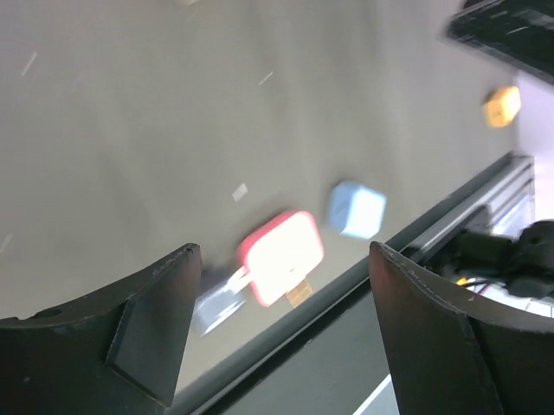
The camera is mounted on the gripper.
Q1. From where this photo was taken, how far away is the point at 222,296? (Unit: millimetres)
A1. 222 millimetres

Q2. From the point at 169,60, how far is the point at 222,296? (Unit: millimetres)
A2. 155 millimetres

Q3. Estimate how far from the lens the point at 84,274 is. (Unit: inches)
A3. 7.7 inches

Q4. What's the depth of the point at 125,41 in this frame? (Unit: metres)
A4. 0.196 metres

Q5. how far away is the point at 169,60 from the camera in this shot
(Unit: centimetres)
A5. 21.2 centimetres

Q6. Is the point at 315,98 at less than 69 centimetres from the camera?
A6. yep

